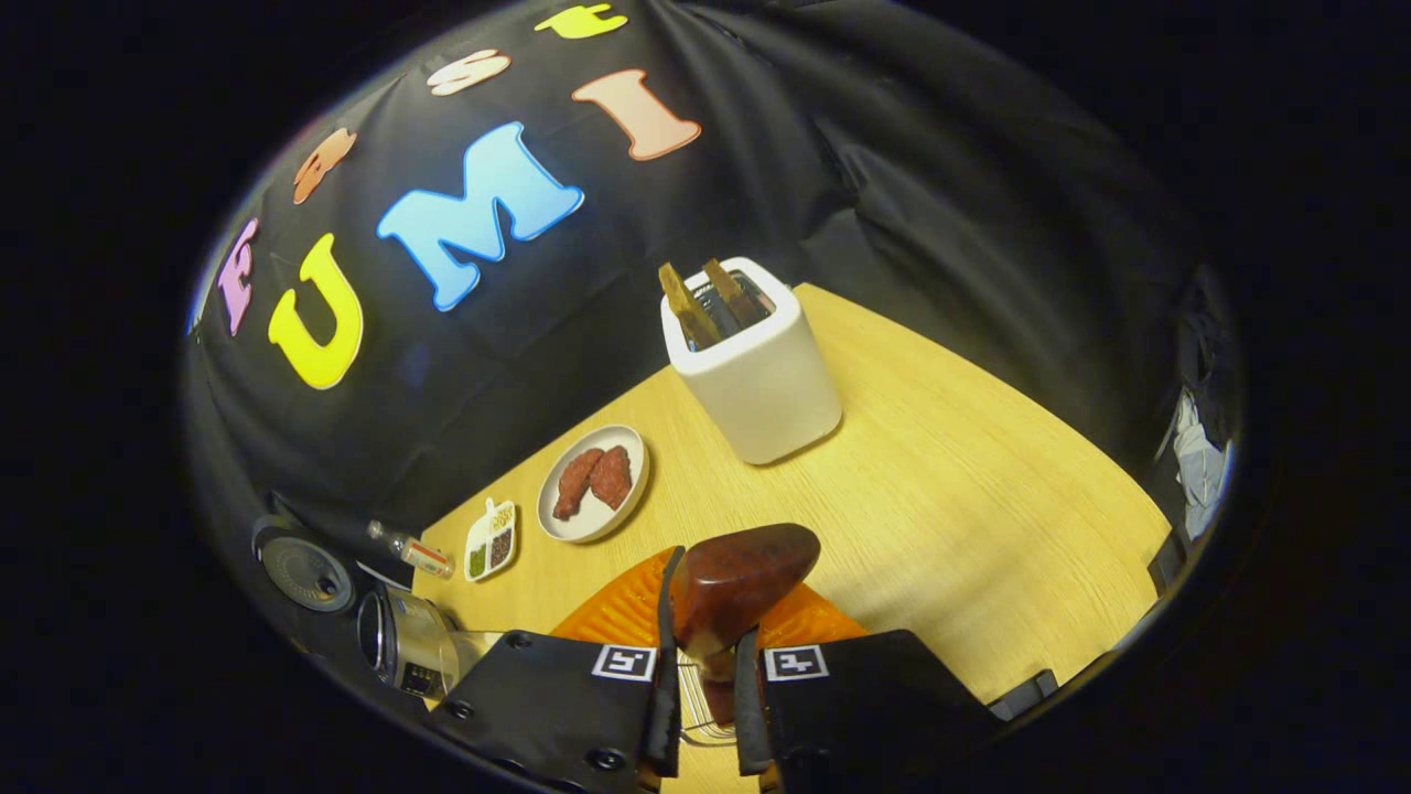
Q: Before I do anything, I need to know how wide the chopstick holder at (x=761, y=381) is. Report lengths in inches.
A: 4.6 inches.
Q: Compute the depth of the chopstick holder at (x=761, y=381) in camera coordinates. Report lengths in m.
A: 0.292 metres.
